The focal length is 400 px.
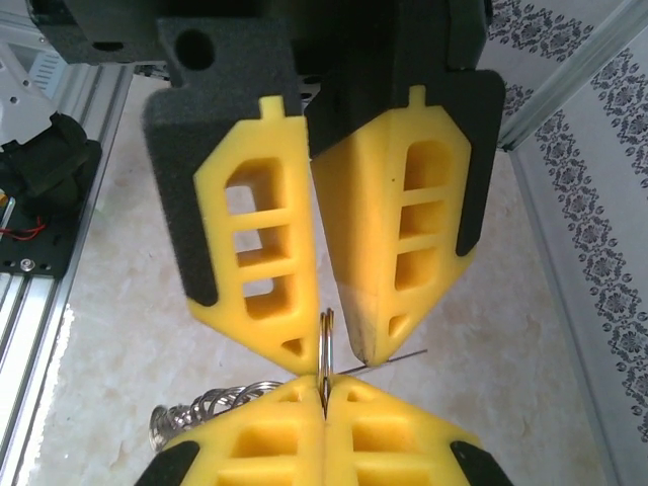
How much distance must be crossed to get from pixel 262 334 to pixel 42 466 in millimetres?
430

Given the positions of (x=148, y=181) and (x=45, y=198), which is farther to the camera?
(x=148, y=181)

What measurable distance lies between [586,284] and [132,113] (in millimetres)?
765

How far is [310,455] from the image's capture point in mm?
61

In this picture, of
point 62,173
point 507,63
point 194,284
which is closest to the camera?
point 194,284

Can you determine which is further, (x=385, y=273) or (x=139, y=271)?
(x=139, y=271)

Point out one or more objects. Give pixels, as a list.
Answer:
- keyring (327, 349)

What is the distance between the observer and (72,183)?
17.91 inches

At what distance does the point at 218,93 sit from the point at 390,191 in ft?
0.124

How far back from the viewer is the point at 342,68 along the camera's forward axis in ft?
0.306

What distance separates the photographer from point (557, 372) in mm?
598

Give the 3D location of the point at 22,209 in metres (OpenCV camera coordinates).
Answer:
(-0.341, -0.043, 0.445)

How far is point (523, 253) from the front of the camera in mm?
690

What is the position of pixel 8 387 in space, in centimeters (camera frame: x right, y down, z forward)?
(-31.6, 14.0, 39.5)

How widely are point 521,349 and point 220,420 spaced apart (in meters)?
0.627

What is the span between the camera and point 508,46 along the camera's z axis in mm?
669

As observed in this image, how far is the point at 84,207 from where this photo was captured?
497mm

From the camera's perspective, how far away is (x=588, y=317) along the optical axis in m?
0.641
